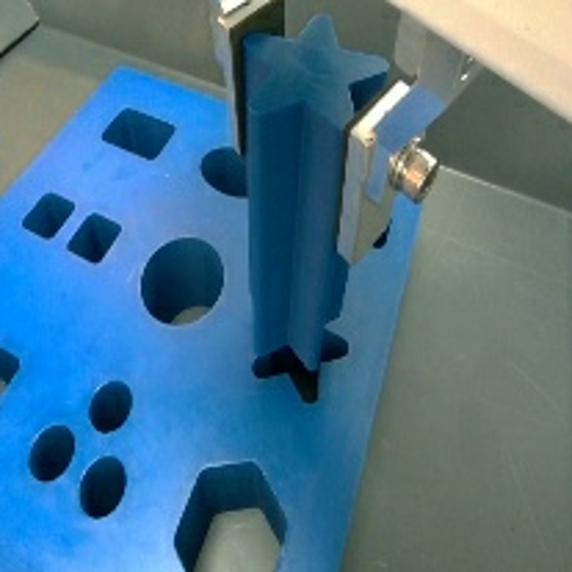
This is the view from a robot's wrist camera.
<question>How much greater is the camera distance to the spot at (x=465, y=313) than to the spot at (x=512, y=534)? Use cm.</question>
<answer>The spot at (x=465, y=313) sits 6.0 cm further back.</answer>
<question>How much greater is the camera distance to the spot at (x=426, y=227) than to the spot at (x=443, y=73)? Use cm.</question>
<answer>The spot at (x=426, y=227) sits 21.7 cm further back.</answer>
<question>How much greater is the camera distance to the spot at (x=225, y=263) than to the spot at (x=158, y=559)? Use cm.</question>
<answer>The spot at (x=225, y=263) sits 6.4 cm further back.</answer>
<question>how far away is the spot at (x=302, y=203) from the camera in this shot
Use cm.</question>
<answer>Depth: 13.4 cm.</answer>
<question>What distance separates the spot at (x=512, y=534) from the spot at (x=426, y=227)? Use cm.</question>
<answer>Looks like 15.6 cm.</answer>
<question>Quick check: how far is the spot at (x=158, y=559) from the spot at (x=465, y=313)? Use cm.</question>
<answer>roughly 21.0 cm</answer>
